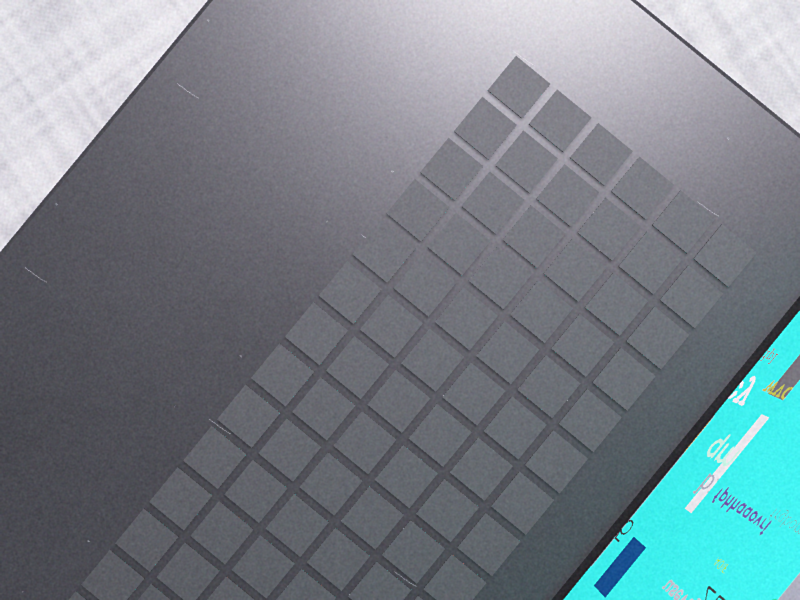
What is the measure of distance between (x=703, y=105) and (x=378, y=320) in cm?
13.9

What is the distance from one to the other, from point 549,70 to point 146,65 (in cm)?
14.7

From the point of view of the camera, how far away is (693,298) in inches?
18.76

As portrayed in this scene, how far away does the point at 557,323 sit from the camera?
47.6 cm

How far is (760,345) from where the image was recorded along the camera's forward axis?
0.477 metres

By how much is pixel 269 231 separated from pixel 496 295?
8.4 centimetres

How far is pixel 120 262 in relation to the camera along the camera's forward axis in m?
0.478

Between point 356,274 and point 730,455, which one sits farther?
point 356,274

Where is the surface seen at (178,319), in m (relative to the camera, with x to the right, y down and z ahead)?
(-0.079, 0.007, 0.478)

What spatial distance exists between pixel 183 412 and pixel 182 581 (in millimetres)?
60

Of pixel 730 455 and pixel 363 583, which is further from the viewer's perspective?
pixel 363 583

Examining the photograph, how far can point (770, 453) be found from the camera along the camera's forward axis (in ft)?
1.380

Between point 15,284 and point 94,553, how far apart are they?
100mm

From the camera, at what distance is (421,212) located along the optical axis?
0.477m

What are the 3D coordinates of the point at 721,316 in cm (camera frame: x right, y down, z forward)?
(11.5, 0.6, 47.7)

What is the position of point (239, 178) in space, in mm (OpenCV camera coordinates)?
(-57, -43, 478)

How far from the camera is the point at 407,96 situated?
1.570 feet

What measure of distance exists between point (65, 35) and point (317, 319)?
0.461 feet

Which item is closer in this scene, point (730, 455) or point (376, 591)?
point (730, 455)

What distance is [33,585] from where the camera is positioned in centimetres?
47.6

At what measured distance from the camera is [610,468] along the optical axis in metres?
0.477
